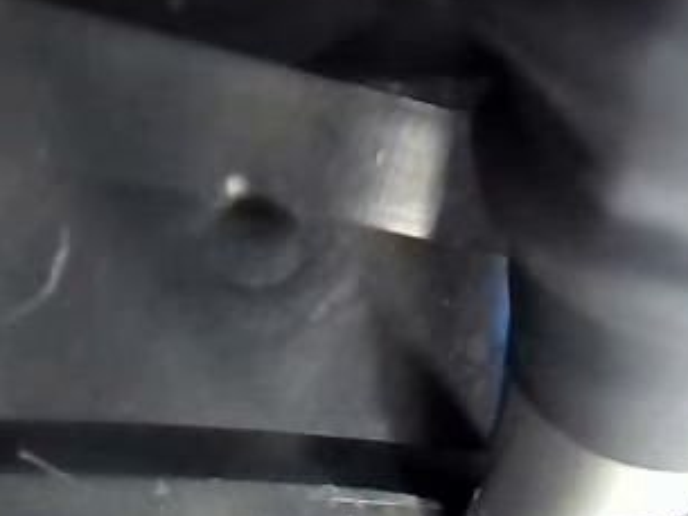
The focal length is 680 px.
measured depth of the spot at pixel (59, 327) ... 103 millimetres.
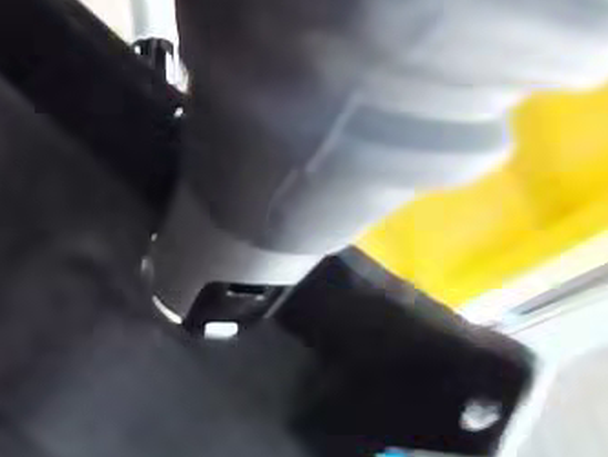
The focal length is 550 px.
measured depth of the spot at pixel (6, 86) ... 125 millimetres.
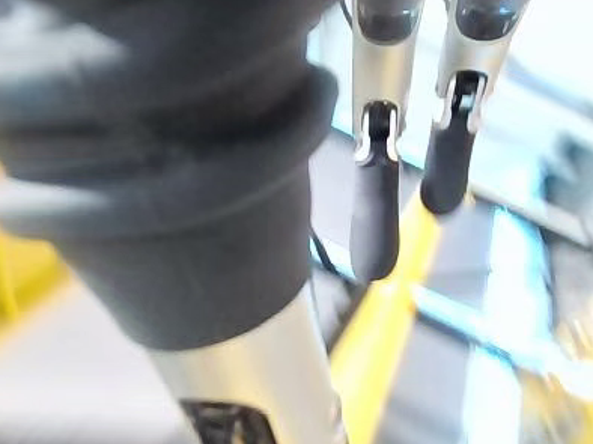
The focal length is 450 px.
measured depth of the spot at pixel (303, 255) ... 87 millimetres.
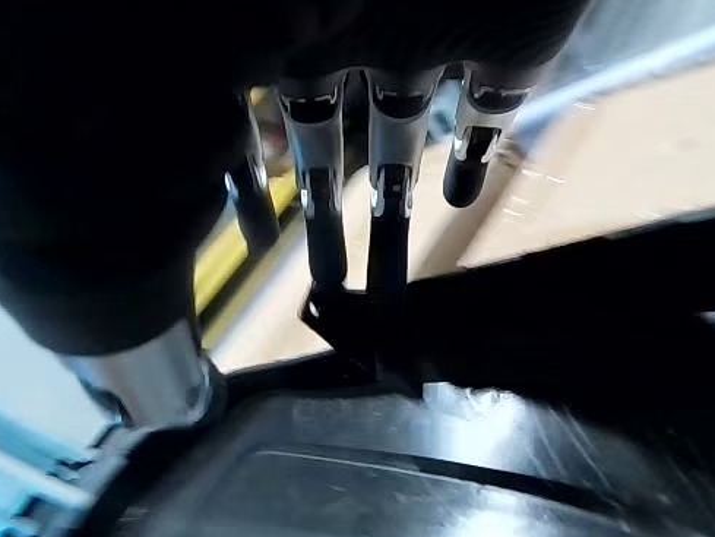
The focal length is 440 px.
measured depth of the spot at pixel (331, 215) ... 126 millimetres.
